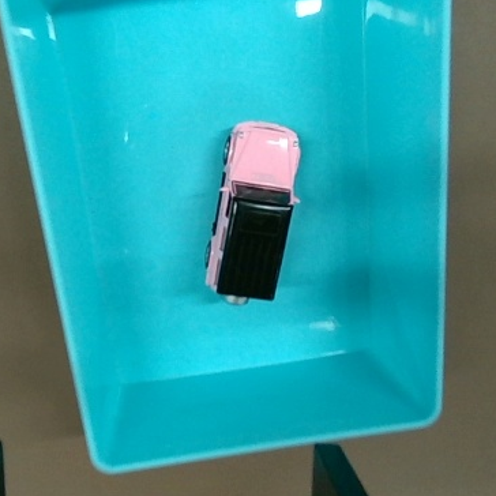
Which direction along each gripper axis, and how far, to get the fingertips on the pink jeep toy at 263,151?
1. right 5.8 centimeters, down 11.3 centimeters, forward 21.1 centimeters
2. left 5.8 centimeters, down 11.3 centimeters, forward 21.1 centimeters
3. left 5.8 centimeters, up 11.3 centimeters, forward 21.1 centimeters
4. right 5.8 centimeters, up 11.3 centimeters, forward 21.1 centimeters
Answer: 4.
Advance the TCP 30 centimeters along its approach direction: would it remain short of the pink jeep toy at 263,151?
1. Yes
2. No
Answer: 2.
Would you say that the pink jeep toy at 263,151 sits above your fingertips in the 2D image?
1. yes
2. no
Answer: 1.
